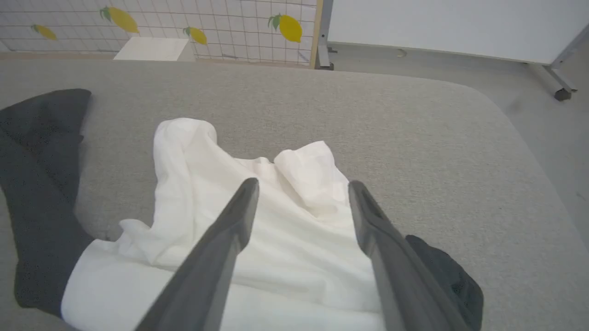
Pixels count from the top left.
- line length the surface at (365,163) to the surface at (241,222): 0.230 meters
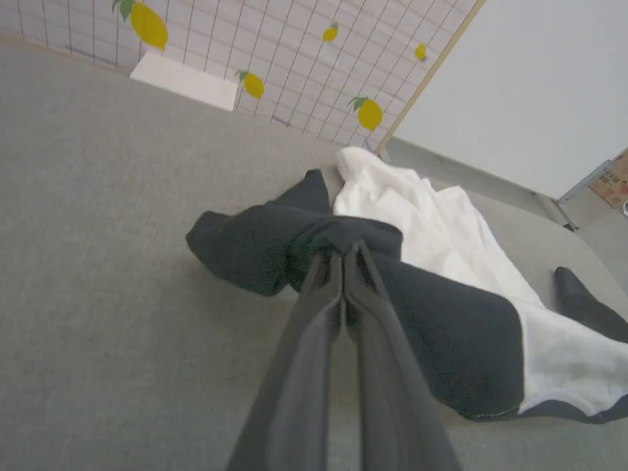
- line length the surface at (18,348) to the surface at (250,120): 0.304 meters
